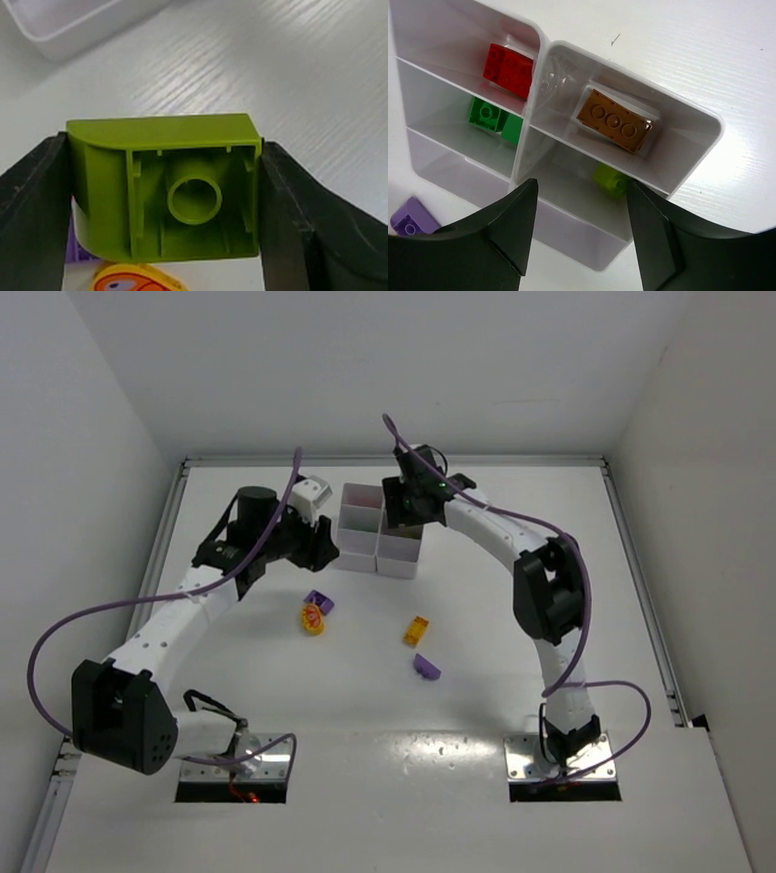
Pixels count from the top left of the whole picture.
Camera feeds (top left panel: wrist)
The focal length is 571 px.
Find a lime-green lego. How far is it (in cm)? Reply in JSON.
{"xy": [163, 204], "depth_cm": 13.8}
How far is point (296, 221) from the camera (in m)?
0.09
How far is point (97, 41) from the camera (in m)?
0.34
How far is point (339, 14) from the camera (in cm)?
37.2
